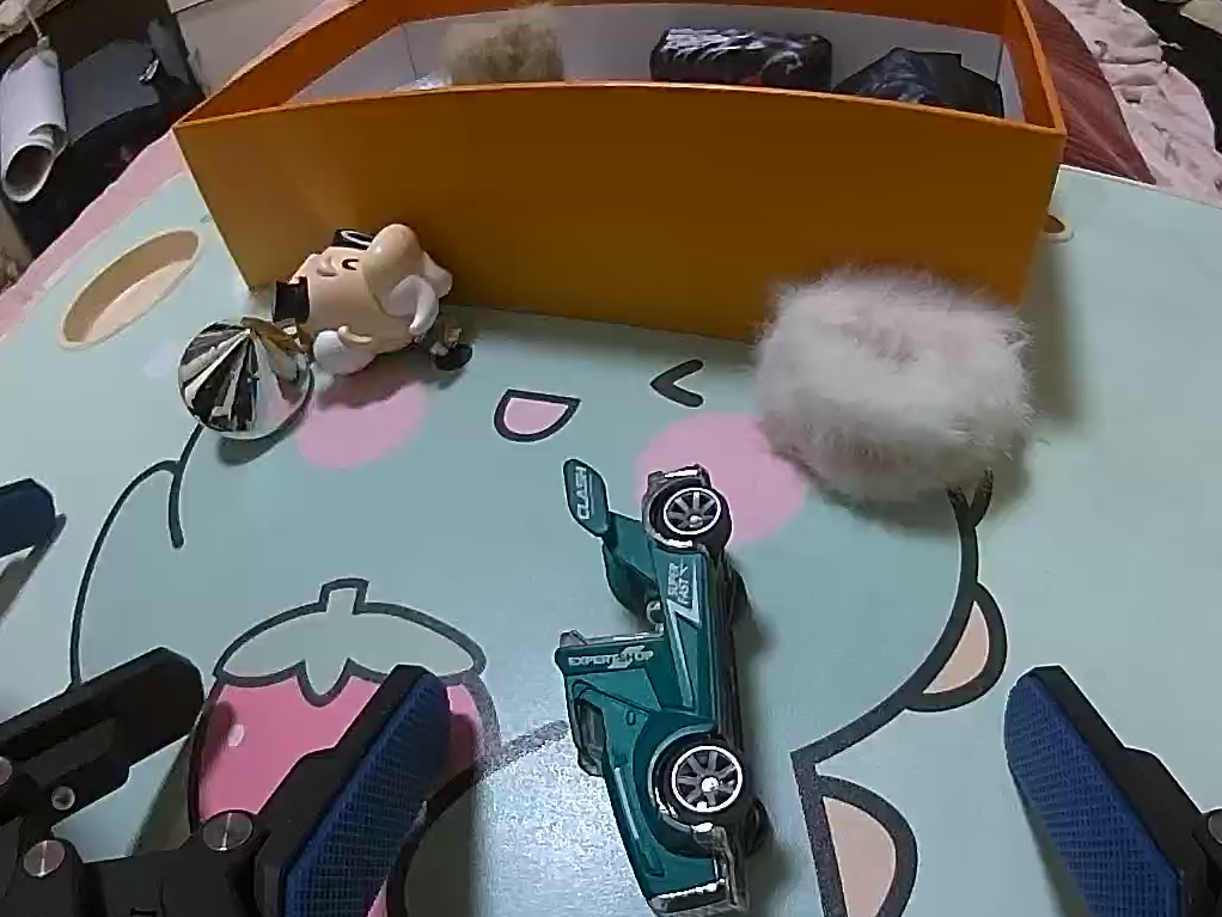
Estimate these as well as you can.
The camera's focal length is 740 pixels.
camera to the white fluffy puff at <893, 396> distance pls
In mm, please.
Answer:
128 millimeters
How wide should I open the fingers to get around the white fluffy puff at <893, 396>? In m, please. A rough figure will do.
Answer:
0.05 meters
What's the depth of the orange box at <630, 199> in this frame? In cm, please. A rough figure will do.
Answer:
15 centimeters
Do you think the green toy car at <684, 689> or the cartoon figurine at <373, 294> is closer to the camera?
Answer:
the green toy car
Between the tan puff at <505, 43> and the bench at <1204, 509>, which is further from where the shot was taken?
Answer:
the tan puff
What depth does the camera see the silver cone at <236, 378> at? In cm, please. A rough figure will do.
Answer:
15 centimeters
